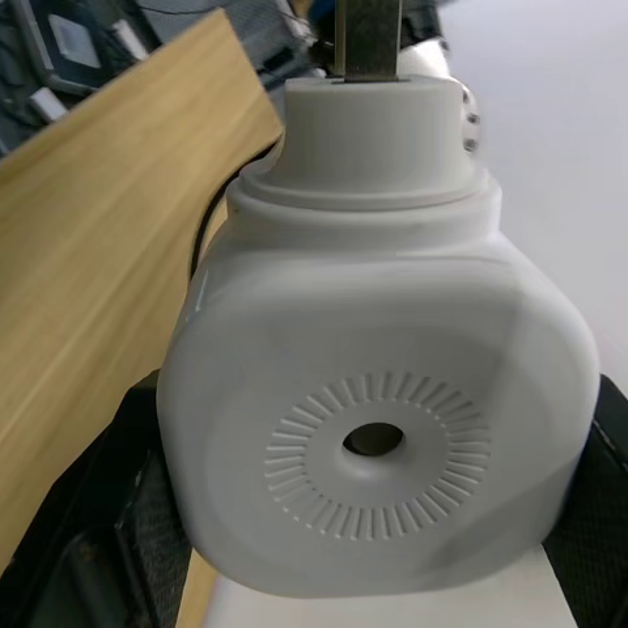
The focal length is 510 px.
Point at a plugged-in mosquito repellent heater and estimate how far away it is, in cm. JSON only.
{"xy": [378, 382], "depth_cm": 6.4}
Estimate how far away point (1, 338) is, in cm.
25.6
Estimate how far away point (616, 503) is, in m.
0.062
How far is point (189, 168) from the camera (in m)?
0.432
